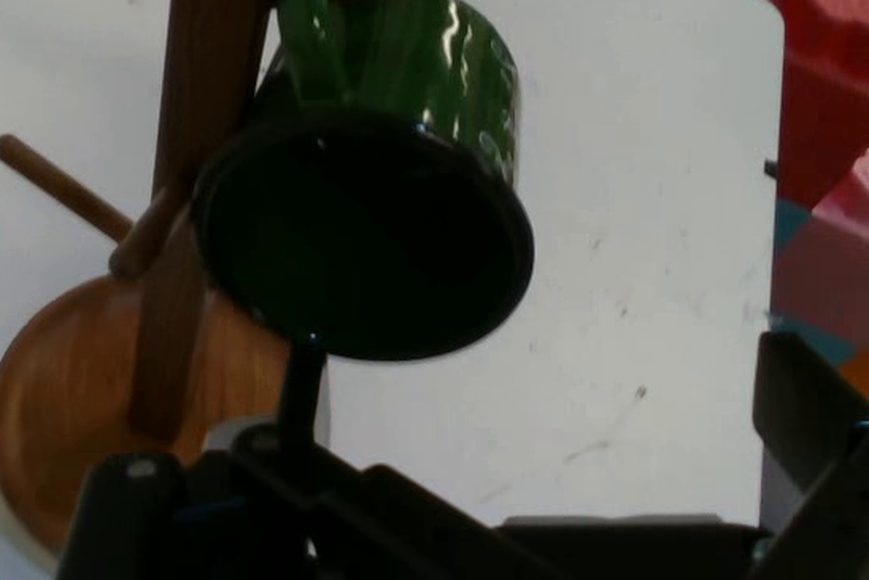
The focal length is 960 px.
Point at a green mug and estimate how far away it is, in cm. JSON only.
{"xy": [363, 221], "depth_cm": 29.4}
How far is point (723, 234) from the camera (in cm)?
61.0
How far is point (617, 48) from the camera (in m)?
0.70
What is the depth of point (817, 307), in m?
1.08
